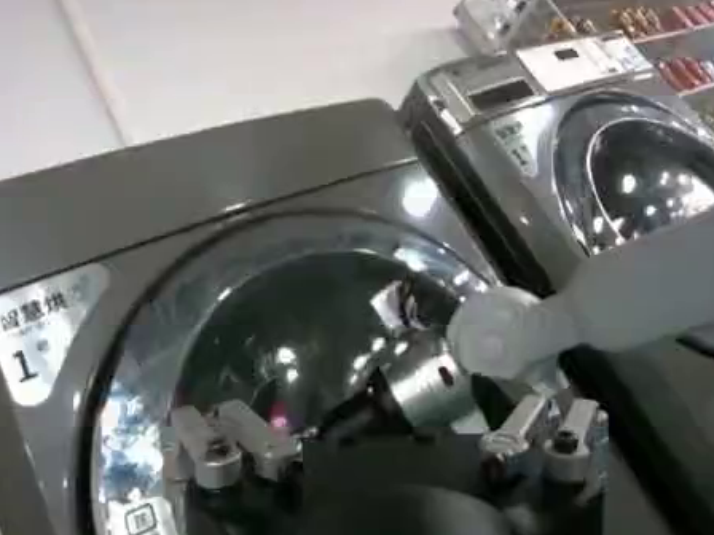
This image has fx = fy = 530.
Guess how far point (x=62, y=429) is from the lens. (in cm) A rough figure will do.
about 49cm
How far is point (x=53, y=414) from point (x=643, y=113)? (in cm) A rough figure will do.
about 105cm
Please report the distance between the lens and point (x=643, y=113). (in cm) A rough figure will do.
about 98cm
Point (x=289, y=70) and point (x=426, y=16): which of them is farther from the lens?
point (x=426, y=16)
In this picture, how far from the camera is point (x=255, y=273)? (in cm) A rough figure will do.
about 61cm
